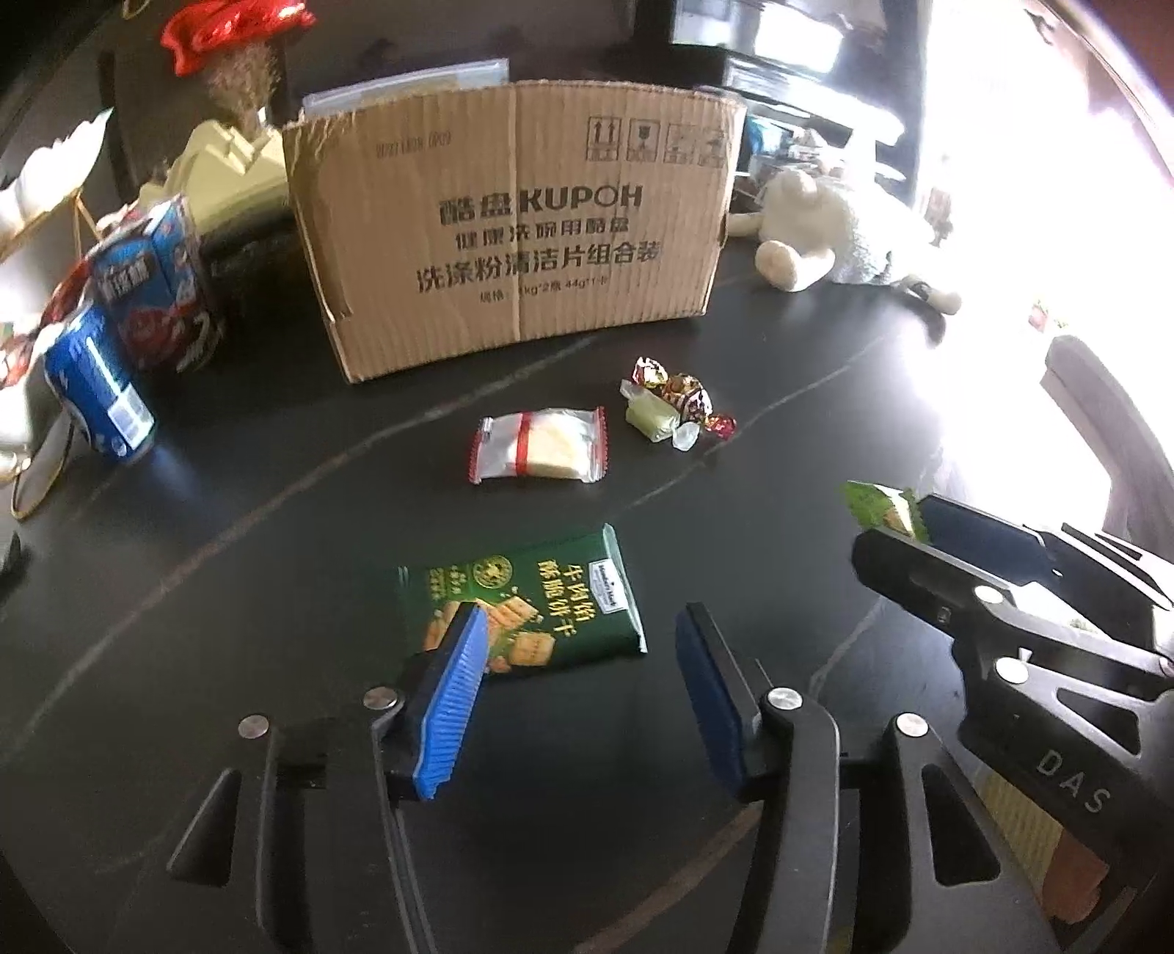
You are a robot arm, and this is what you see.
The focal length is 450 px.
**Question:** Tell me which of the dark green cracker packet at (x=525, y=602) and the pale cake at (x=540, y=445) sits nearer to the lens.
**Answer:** dark green cracker packet

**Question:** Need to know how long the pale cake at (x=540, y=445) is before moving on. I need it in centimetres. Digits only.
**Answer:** 6.3

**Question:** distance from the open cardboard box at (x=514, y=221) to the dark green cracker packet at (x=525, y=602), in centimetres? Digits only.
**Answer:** 17.4

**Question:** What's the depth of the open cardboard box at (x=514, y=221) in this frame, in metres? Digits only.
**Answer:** 0.187

